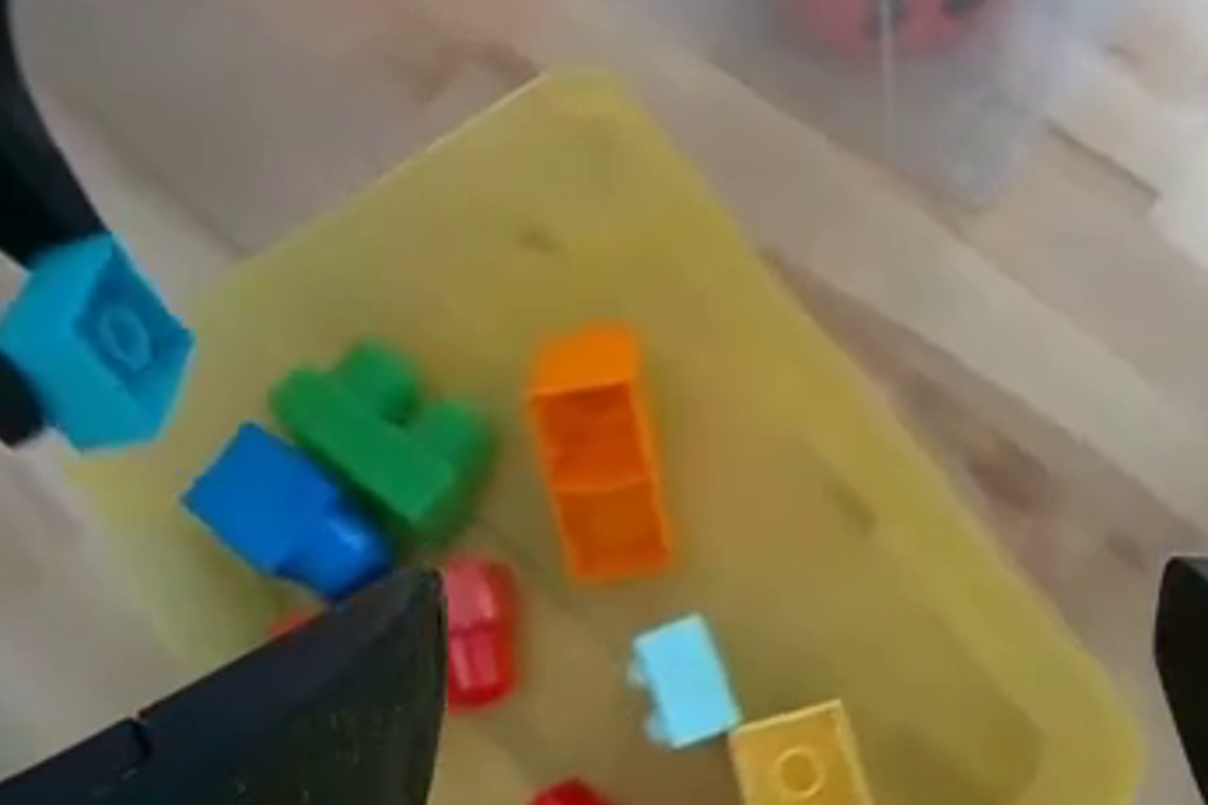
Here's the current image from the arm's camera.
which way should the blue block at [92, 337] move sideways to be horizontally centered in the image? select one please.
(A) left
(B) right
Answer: (B)
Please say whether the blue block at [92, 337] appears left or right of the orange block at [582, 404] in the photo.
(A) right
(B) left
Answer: (B)
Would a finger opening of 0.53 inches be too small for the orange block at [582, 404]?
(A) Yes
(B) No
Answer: (A)
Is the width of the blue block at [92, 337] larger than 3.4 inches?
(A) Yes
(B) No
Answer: (B)
